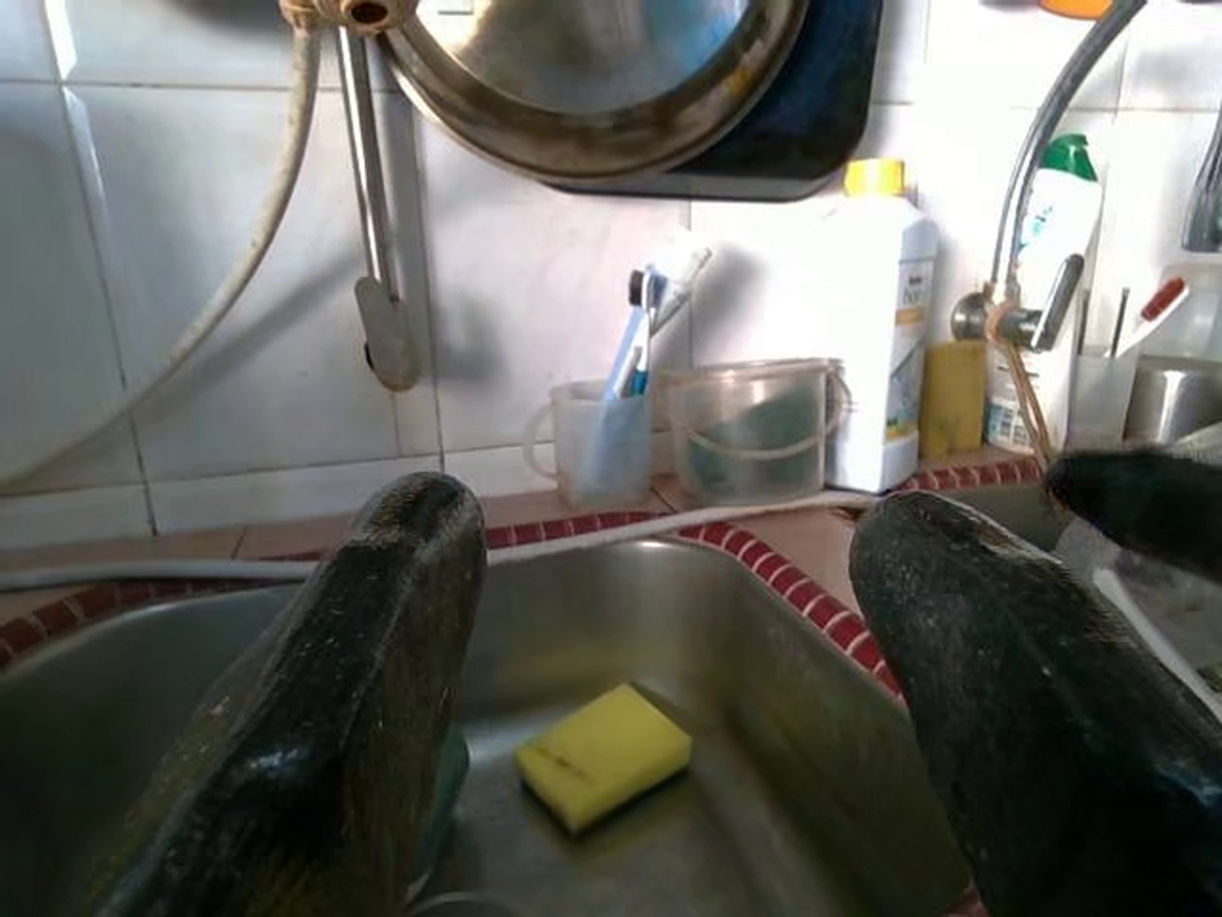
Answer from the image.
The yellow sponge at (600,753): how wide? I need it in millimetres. The yellow sponge at (600,753) is approximately 95 mm in width.
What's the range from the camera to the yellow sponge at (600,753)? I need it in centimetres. From where the picture was taken, the yellow sponge at (600,753) is about 46.8 cm away.
